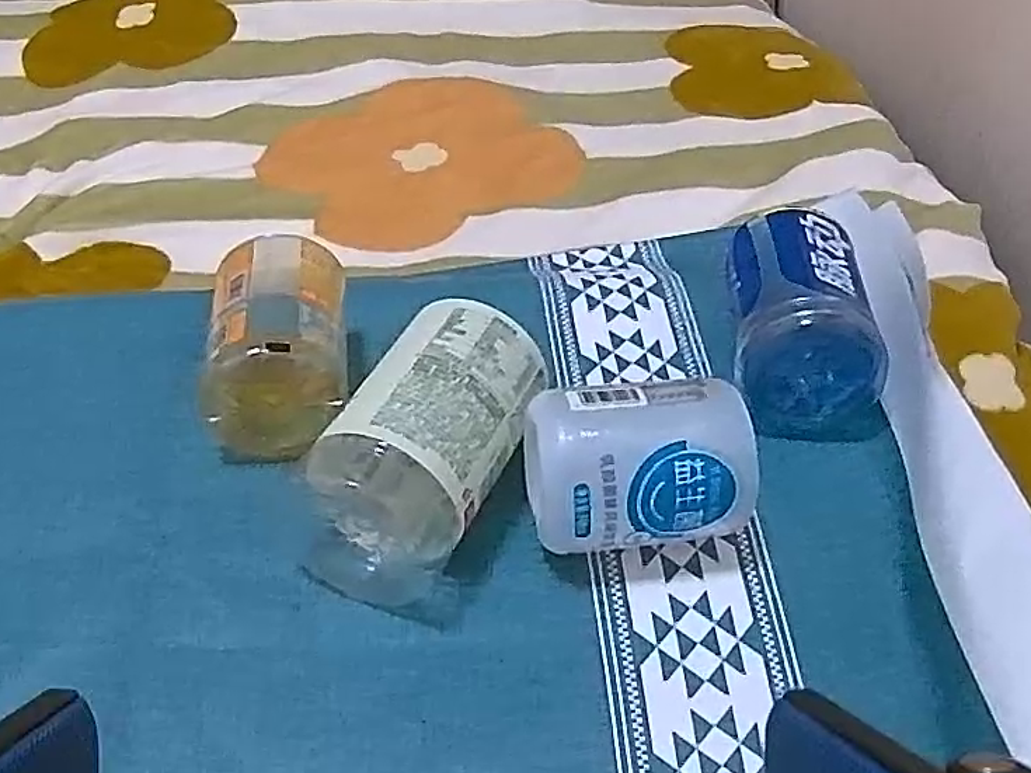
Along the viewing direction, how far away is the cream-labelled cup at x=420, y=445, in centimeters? Around 34.9 cm
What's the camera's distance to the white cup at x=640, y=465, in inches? Around 13.7 in
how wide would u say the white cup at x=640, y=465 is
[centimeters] Around 5.7 cm
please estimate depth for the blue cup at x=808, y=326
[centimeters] Around 39.3 cm
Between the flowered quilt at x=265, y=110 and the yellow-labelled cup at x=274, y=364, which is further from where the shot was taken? The flowered quilt
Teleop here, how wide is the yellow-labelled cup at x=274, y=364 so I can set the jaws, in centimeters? Around 5.5 cm
